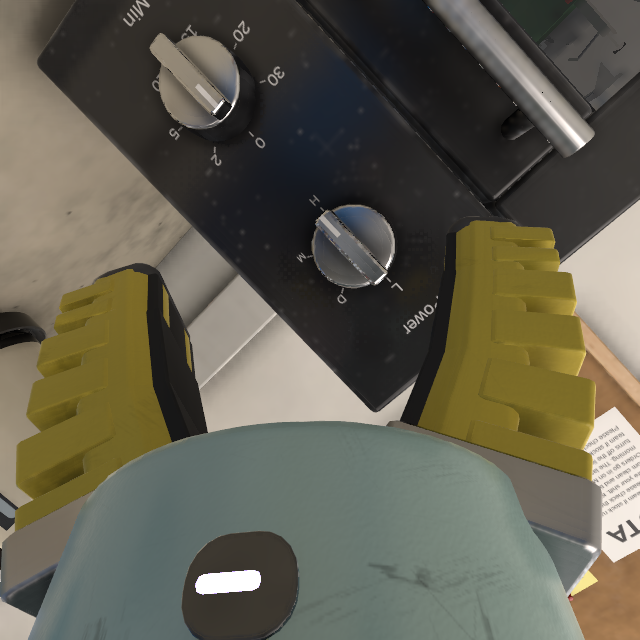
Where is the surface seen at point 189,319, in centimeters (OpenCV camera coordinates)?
(-20.2, -0.1, 65.2)

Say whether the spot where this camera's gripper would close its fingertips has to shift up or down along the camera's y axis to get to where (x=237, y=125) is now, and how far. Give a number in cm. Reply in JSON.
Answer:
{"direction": "up", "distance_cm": 8.5}

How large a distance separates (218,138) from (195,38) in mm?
40

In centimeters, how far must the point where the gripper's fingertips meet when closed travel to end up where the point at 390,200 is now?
10.5

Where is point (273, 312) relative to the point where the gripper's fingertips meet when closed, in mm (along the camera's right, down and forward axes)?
(-64, -6, 492)

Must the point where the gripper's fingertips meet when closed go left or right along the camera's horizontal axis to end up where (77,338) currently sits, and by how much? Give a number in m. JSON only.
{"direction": "left", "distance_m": 0.049}

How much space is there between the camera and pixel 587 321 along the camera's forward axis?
0.593m

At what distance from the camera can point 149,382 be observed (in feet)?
0.270

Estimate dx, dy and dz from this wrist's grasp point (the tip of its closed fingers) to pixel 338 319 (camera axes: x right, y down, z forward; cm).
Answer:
(1.3, 0.5, 9.9)

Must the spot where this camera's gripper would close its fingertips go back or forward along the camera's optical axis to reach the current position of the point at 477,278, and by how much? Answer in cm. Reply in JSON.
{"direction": "back", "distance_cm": 3.0}

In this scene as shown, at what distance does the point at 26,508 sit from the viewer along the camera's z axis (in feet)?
0.205

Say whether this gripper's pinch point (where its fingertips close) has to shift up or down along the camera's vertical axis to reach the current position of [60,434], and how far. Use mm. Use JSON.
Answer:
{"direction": "down", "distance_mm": 24}

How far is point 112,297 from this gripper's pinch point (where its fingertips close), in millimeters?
50

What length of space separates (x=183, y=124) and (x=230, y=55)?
3.5 centimetres

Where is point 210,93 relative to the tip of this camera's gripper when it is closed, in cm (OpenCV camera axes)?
(-4.1, -8.7, 5.3)

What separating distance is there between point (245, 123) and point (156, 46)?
46 mm

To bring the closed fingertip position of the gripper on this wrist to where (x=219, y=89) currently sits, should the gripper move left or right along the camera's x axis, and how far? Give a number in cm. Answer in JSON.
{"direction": "left", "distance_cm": 3.9}

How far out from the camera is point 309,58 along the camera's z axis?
0.633ft

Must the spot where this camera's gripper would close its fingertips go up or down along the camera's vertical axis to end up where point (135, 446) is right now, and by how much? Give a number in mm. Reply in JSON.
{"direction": "down", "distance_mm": 25}

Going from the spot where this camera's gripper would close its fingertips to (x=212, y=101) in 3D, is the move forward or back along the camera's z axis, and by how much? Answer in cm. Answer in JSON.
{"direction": "forward", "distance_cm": 5.2}
